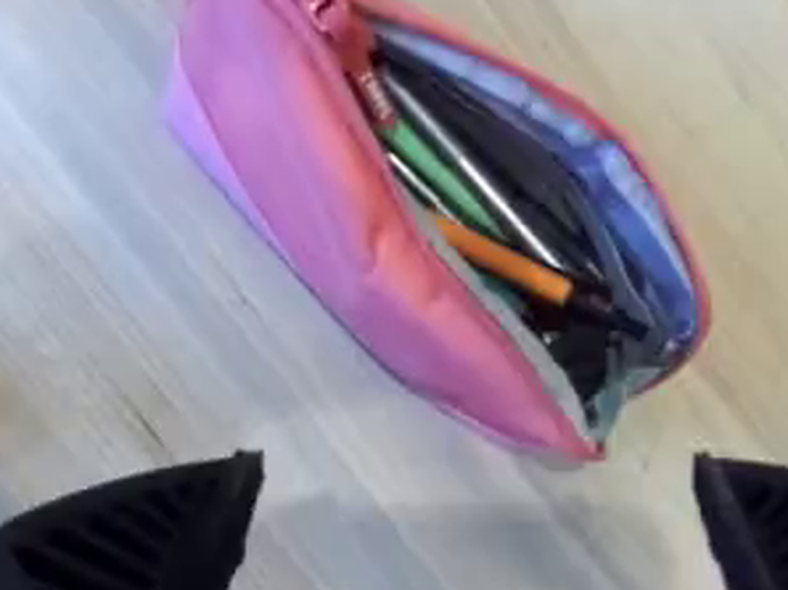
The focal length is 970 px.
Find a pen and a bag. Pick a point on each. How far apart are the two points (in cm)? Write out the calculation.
Pen: at (495, 257), depth ≈ 36.6 cm
Bag: at (278, 99), depth ≈ 32.3 cm
Gap across the image ≈ 8.8 cm
Depth gap = 36.6 - 32.3 = 4.3 cm
Straight-line distance = √(gap across the image² + depth gap²) = √(8.8² + 4.3²) = 9.8 cm
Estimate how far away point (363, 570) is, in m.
0.401
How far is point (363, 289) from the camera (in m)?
0.340
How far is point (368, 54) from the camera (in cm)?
32.7
